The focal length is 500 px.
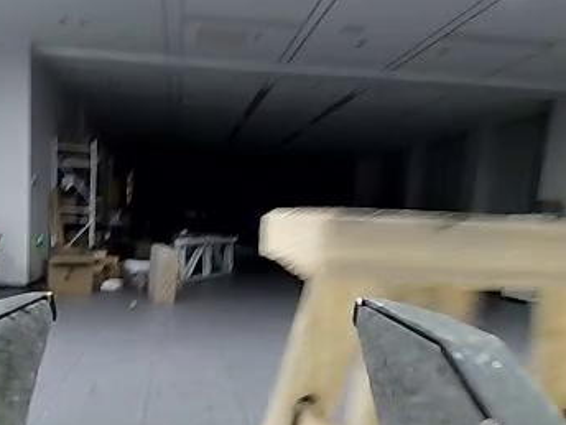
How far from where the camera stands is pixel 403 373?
7.8cm

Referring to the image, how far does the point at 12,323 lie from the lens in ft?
0.255

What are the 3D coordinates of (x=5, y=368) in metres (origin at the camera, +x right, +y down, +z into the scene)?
(-0.045, 0.025, 0.074)

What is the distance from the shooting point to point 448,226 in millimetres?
180

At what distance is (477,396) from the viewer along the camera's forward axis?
2.46 inches

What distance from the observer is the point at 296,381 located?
31.0 centimetres

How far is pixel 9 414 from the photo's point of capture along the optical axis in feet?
0.243

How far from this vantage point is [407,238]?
174 millimetres

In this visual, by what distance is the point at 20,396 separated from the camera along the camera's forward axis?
79 mm

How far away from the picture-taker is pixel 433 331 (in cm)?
7.6
